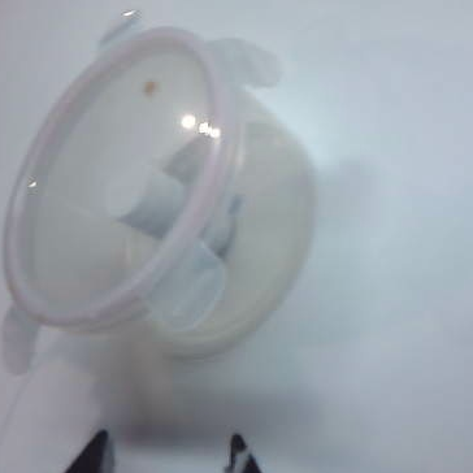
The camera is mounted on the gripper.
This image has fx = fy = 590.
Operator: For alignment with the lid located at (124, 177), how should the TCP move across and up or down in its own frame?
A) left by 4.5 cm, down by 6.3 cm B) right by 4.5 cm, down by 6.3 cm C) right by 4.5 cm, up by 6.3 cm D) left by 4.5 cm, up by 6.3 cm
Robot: A
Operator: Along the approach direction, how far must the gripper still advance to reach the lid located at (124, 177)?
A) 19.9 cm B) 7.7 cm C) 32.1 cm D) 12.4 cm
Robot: A
